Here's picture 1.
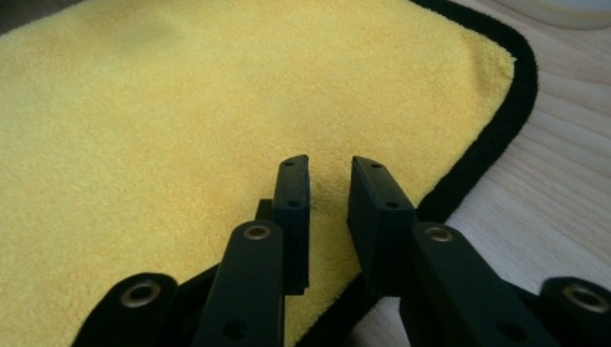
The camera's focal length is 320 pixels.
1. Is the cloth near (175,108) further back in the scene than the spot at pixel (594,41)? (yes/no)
no
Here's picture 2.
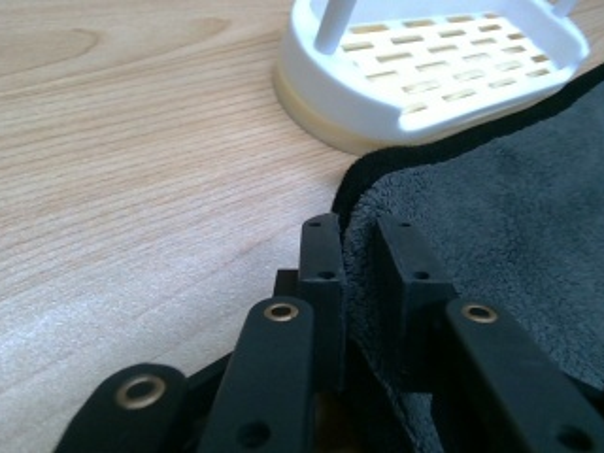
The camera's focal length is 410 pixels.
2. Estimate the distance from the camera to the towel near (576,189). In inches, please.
6.7 inches
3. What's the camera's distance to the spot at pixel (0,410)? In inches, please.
3.2 inches
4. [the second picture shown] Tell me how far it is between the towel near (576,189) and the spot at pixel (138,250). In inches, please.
6.8 inches
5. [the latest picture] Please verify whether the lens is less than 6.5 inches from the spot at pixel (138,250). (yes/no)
yes
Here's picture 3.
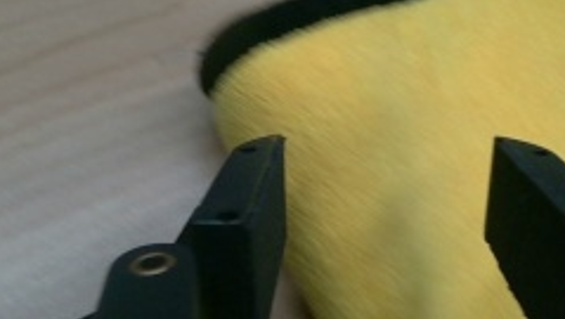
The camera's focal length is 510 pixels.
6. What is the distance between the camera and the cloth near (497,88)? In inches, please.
6.2 inches
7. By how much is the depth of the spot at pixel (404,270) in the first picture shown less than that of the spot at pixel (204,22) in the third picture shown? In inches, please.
3.8 inches
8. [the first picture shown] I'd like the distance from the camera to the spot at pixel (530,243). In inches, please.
4.2 inches
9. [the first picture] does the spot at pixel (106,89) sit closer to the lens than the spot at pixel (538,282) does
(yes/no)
no
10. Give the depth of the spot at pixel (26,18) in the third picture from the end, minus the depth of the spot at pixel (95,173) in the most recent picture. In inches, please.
1.6 inches
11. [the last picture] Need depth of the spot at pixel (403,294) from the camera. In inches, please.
4.7 inches
